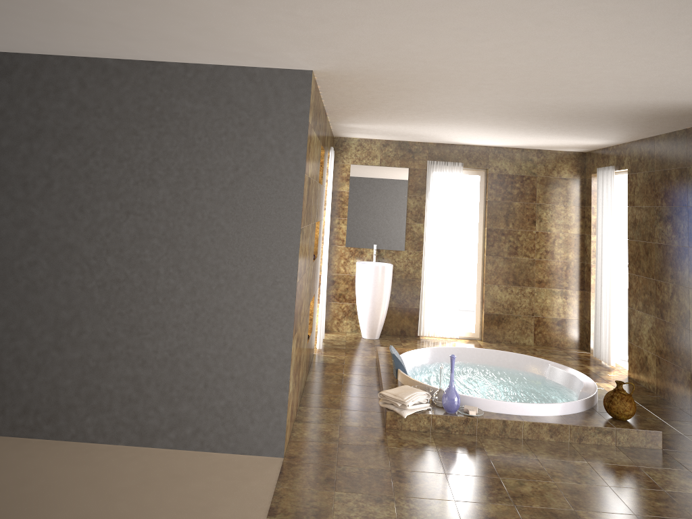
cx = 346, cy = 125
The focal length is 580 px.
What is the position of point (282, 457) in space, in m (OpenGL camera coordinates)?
(-0.40, -2.09, -3.68)

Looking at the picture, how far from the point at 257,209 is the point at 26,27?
177 cm

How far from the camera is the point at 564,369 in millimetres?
5492

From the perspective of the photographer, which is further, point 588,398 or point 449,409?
point 588,398

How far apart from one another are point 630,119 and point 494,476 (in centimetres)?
309

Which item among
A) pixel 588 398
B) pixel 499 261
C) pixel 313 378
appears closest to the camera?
pixel 588 398

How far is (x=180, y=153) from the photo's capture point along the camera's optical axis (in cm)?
395

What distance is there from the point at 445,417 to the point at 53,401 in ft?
8.78

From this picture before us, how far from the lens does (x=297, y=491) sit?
3.25 m

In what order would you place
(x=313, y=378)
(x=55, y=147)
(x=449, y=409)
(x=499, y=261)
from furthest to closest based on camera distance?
(x=499, y=261)
(x=313, y=378)
(x=449, y=409)
(x=55, y=147)

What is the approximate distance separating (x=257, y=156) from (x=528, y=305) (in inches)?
198

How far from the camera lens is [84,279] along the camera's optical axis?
12.6ft

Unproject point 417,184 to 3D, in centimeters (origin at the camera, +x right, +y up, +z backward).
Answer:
(95, -78, -770)

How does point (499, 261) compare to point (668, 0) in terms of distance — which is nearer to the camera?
point (668, 0)

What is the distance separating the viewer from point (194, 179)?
12.9ft

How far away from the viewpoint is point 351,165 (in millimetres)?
7736

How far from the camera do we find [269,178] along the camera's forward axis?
12.9 ft

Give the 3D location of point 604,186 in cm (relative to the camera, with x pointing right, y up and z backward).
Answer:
(309, -73, -699)

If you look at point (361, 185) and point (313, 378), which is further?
point (361, 185)

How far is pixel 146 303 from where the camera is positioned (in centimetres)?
382

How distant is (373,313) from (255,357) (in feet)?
11.6

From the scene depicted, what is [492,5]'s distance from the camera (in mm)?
2548

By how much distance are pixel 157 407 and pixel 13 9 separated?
255 cm
